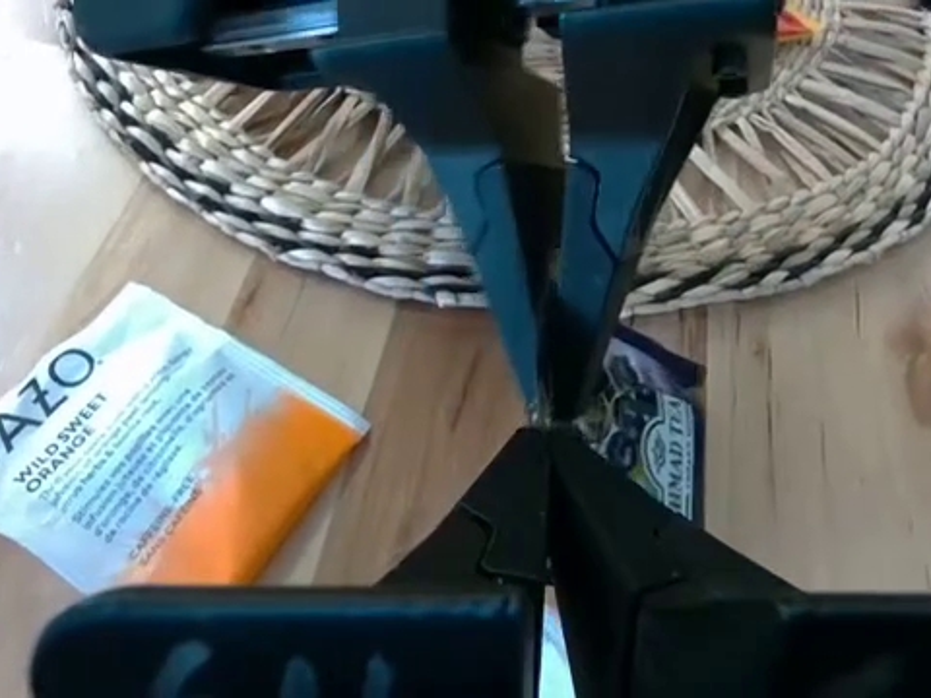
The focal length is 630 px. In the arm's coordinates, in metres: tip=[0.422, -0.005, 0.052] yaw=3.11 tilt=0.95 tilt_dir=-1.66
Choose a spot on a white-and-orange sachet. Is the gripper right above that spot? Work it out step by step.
White-and-orange sachet: at (134, 456)
Going straight down, the gripper lands at: (527, 541)
Error right in the image ≈ -0.092 m
Error up in the image ≈ 0.015 m
Image right, in the arm's axes = (cos(yaw), sin(yaw)) = (cos(3.11), sin(3.11)) = (-1.000, 0.032)
Image up, in the arm's axes = (-sin(yaw), cos(yaw)) = (-0.032, -1.000)
Move = error right × image right + error up × image up = -0.092 × (-1.000, 0.032) + 0.015 × (-0.032, -1.000) = (0.092, -0.018) m
New position = tip + move = (0.422, -0.005) + (0.092, -0.018) = (0.514, -0.023) m
Length of the move = √(0.092² + (-0.018)²) = 0.094 m
Lined up (within 0.02 m)? 0.094 ≥ 0.02, so no
